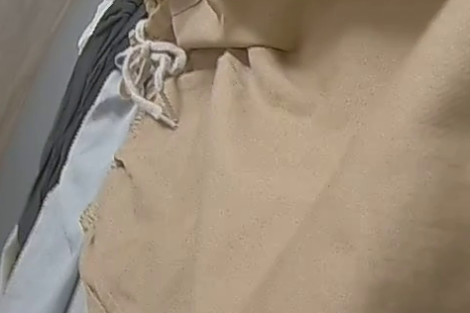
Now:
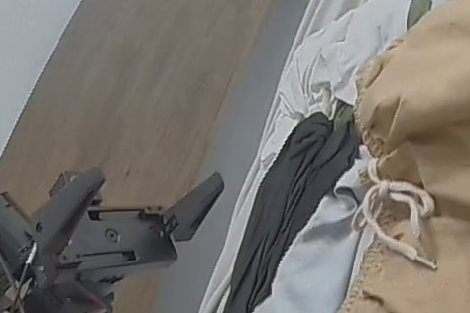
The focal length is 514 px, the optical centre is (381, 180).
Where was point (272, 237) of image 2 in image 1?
[70, 119]
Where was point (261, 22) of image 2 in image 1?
out of view
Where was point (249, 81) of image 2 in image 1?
out of view
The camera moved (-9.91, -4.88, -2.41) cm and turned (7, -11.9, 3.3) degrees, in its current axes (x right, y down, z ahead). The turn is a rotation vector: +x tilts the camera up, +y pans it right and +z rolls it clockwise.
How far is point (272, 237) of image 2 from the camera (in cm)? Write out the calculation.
In image 1: (70, 119)
Lens distortion: too large to triangulate
Depth by eye ~ 57.7 cm
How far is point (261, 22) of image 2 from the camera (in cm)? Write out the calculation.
In image 1: out of view, so can't triangulate
Depth by eye ~ 115.9 cm
